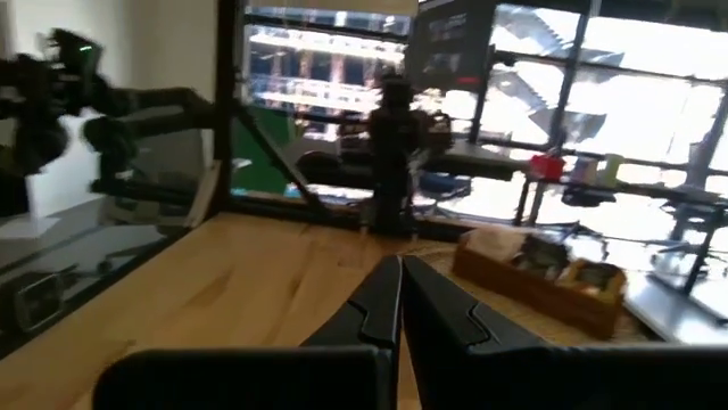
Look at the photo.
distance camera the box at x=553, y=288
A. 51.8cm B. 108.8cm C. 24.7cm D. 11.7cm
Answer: A. 51.8cm
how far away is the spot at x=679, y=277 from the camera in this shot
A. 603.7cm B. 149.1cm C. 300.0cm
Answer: C. 300.0cm
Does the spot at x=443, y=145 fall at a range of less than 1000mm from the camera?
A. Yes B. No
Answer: A. Yes
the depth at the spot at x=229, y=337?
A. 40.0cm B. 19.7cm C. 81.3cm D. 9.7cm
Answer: A. 40.0cm
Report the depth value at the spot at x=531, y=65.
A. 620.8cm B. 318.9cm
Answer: B. 318.9cm
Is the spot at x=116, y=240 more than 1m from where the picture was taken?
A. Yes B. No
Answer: B. No
